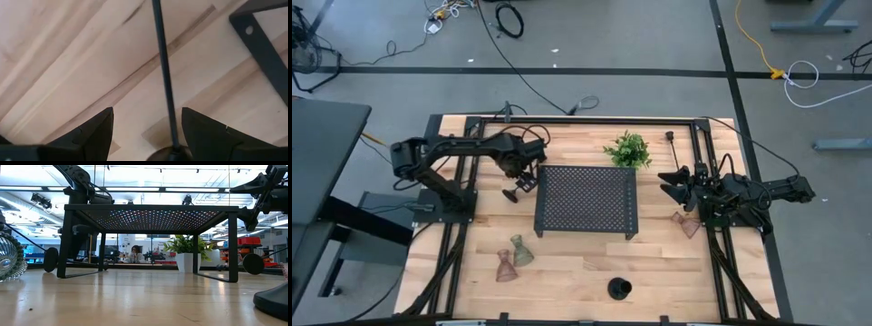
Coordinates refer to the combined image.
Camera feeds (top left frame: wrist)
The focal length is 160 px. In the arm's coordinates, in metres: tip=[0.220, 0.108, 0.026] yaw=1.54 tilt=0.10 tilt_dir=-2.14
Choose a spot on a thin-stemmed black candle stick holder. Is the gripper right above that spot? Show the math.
Thin-stemmed black candle stick holder: pixel (167, 82)
Where the gripper would land: (149, 96)
Error right in the image ~ 0.017 m
Error up in the image ~ 0.014 m
Image right, in the arm's axes = (cos(yaw), sin(yaw)) = (cos(1.54), sin(1.54)) = (0.031, 1.000)
Image up, in the arm's axes = (-sin(yaw), cos(yaw)) = (-1.000, 0.031)
Move = error right * image right + error up * image up = 0.017 * (0.031, 1.000) + 0.014 * (-1.000, 0.031) = (-0.013, 0.017) m
Target = tip + move = (0.220, 0.108) + (-0.013, 0.017) = (0.207, 0.125) m
Distance to move = sqrt((-0.013)**2 + 0.017**2) = 0.021 m
Lined up (within 0.02 m)? 0.021 >= 0.02, so no
